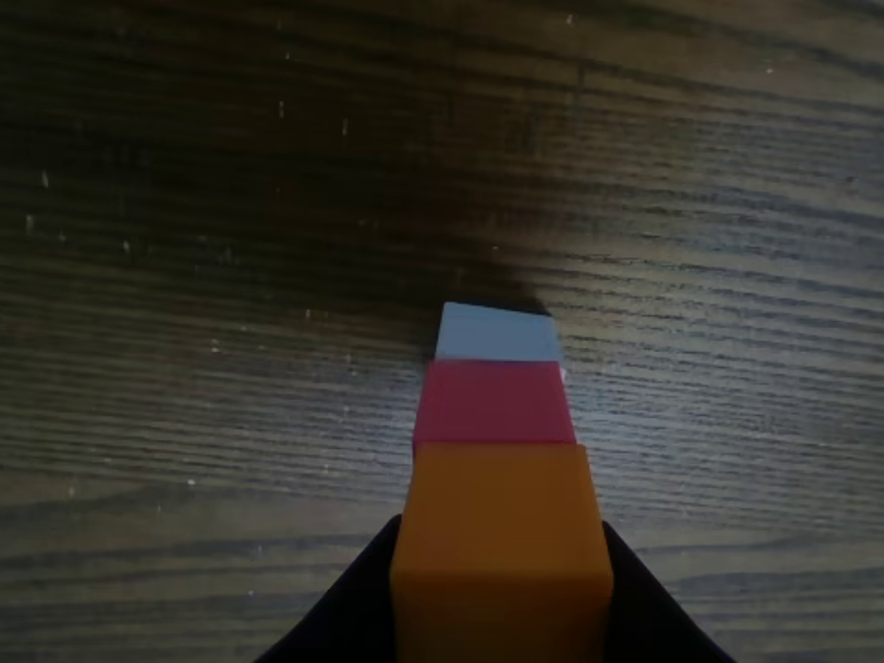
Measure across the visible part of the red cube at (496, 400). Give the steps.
Physical size ≈ 2.5 cm
Edge pixels: (420, 402), (563, 400)
Apparent size = √((563 - 420)² + (402 - 400)²) = 143 px
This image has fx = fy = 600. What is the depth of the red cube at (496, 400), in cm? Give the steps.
Depth = focal length · physical size / apparent size = 600 · 2.5 / 143 = 10.5 cm
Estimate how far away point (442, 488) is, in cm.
8.3
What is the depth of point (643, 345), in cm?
14.2
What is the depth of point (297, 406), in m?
0.148
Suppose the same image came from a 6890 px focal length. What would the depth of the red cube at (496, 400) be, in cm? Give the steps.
Depth = focal length · physical size / apparent size = 6890 · 2.5 / 143 = 120.5 cm
